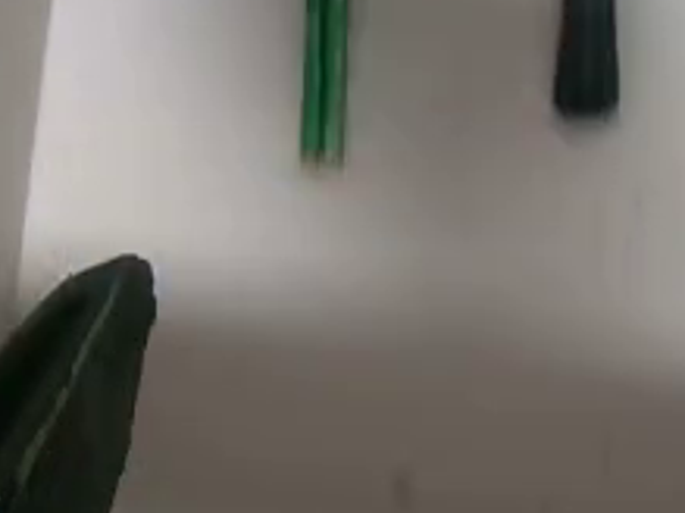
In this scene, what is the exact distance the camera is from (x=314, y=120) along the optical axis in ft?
1.118

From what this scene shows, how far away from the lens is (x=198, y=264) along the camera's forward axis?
0.354 meters

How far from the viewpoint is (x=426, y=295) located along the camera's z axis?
1.127 ft

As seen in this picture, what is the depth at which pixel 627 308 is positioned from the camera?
0.332 metres

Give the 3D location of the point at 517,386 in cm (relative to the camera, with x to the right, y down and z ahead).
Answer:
(6.0, 4.4, 33.8)

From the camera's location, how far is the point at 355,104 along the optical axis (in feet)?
1.132

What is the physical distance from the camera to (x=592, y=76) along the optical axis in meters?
0.324

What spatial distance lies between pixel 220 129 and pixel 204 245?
39 mm

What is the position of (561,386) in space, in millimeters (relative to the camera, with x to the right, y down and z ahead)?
(74, 44, 335)

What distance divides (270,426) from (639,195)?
14.7 centimetres

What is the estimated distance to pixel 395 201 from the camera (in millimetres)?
344

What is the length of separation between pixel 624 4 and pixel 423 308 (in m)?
0.119

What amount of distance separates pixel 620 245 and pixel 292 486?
138mm

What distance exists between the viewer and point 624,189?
33.1 cm

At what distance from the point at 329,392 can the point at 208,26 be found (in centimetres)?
12.9

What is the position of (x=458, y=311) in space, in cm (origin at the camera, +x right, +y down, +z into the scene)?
(4.0, 1.9, 34.2)

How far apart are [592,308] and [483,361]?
0.041 m

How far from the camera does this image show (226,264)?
0.354 metres
